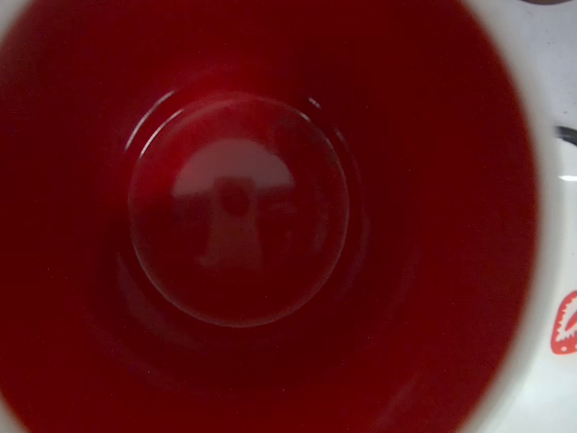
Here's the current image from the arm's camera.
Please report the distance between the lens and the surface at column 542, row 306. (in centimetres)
That's 5.2 cm.
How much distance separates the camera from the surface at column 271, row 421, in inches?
2.9 in from the camera.
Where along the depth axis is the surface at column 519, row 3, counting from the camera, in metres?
It's 0.243 m away.
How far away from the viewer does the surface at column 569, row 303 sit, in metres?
Around 0.228 m.
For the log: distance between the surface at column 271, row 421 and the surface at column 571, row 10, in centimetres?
Straight line: 30.0 cm.
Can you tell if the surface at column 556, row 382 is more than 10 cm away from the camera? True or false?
true
